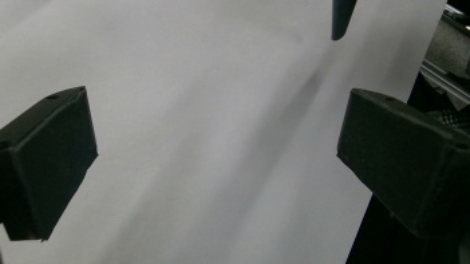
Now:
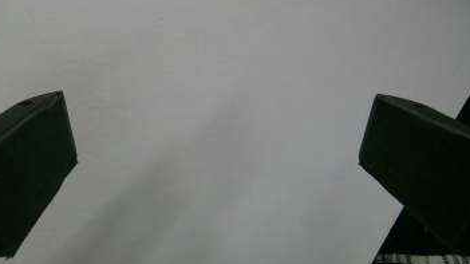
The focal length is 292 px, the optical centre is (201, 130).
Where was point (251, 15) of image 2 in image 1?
[93, 173]
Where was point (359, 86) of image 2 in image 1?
[234, 244]
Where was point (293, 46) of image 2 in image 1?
[150, 207]
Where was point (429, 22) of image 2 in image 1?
[321, 114]
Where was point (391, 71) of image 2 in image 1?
[275, 206]
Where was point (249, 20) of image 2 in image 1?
[91, 182]
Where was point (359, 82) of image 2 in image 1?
[235, 237]
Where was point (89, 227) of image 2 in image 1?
out of view
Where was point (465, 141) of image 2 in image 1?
on the gripper
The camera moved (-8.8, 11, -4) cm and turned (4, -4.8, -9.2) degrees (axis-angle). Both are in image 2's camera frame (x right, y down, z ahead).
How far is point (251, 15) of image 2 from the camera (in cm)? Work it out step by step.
In image 1: (93, 173)
Lens distortion: small
Without the rotation = (93, 173) rotated by (-4, 4.8, 9.2) degrees = (112, 177)
Parallax in y = 177 - 15 = 162 px
Pixels from centre = 177 - 130 = 47 px
Depth = (focal length * move down - pixels from centre * move ahead) / parallax = (292 * 11 - 47 * (-4)) / 162 = (3212 - (-188)) / 162 = 3400 / 162 = 21.0 cm
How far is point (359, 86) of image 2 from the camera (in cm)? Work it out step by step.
In image 1: (234, 244)
Lens distortion: small
Without the rotation = (234, 244) rotated by (-4, 4.8, 9.2) degrees = (239, 276)
Parallax in y = 276 - 86 = 190 px
Pixels from centre = 276 - 130 = 146 px
Depth = (focal length * move down - pixels from centre * move ahead) / parallax = (292 * 11 - 146 * (-4)) / 190 = (3212 - (-584)) / 190 = 3796 / 190 = 20.0 cm
